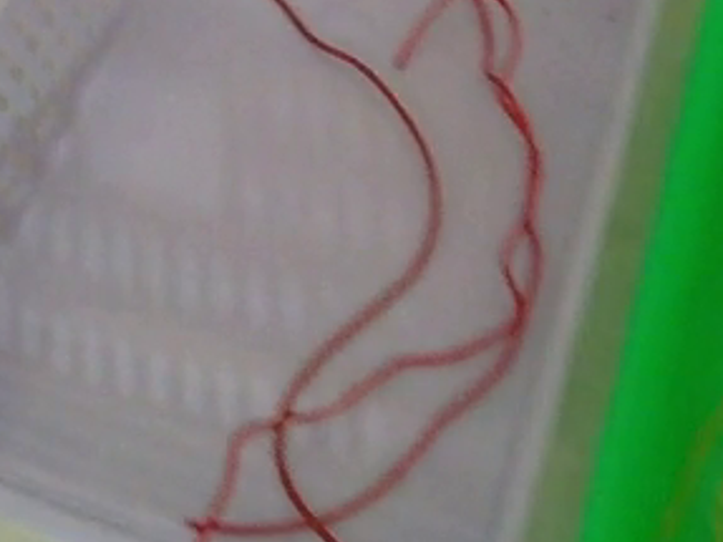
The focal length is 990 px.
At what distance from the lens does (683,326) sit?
11.94 inches

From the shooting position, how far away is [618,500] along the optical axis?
282 millimetres

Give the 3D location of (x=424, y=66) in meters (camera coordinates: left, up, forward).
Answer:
(-0.029, 0.094, 0.448)

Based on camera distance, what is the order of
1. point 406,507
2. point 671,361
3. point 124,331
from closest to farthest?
1. point 671,361
2. point 406,507
3. point 124,331

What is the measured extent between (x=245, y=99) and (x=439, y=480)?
190 millimetres

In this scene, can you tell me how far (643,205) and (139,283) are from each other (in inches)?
8.43

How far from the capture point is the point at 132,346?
1.364ft

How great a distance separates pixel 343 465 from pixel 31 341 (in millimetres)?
143

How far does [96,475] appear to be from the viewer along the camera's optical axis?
0.40 m

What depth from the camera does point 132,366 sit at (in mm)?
412

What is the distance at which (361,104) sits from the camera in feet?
1.46

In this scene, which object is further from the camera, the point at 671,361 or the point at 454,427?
the point at 454,427

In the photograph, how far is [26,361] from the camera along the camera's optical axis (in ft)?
1.37

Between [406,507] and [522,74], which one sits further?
[522,74]

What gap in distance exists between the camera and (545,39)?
0.45 m

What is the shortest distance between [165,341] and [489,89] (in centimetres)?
18.0

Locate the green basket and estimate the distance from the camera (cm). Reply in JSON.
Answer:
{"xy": [668, 306], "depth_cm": 29.9}

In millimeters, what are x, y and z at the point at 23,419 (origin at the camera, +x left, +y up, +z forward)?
(138, -60, 408)
